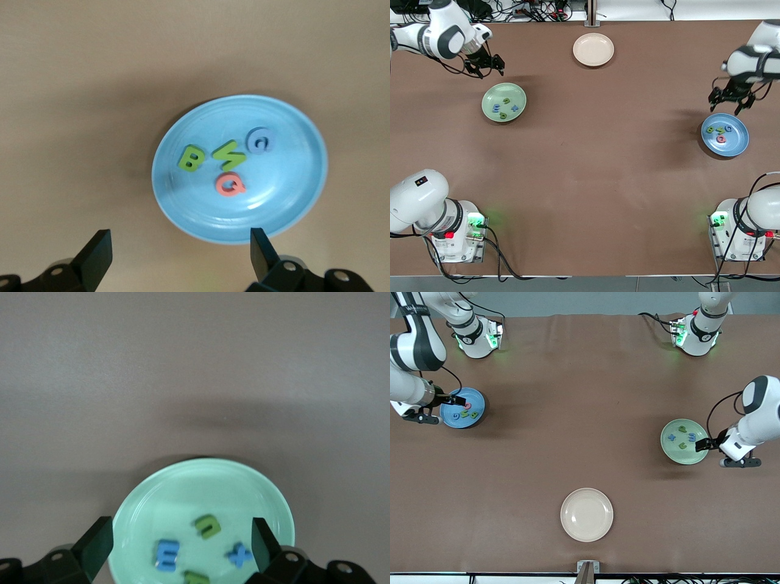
### How far does the pinkish-red round letter @ 229,183 sit from the gripper fingertips?
(A) 8 cm (B) 14 cm
B

